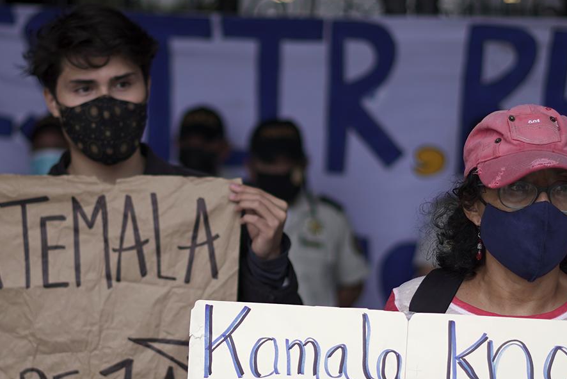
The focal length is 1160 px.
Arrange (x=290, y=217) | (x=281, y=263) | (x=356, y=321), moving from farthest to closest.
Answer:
(x=290, y=217), (x=281, y=263), (x=356, y=321)

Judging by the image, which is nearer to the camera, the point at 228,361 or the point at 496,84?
the point at 228,361

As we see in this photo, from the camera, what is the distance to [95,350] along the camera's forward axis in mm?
2368

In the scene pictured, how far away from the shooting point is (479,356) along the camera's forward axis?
6.28 ft

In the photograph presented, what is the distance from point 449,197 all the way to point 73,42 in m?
0.84

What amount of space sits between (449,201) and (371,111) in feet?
8.95

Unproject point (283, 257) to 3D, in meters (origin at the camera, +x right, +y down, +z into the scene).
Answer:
(0.00, 0.14, 2.34)

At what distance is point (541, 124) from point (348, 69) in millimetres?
2931

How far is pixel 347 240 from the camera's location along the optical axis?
4787 millimetres

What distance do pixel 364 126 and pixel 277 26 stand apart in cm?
56

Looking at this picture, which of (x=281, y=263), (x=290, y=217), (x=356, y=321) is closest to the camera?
(x=356, y=321)

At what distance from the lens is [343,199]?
4.91m

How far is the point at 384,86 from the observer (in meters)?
4.89

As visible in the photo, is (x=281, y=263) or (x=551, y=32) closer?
(x=281, y=263)

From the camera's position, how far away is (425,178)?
4887 mm

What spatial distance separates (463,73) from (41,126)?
5.73ft

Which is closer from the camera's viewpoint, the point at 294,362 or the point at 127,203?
the point at 294,362

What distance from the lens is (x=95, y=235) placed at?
2.42m

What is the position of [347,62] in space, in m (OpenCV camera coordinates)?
(0.27, -0.53, 4.90)

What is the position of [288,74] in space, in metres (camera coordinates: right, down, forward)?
(0.02, -0.48, 4.94)

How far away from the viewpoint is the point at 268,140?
470 cm

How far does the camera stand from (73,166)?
2512 millimetres

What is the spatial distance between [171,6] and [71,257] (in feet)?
11.4
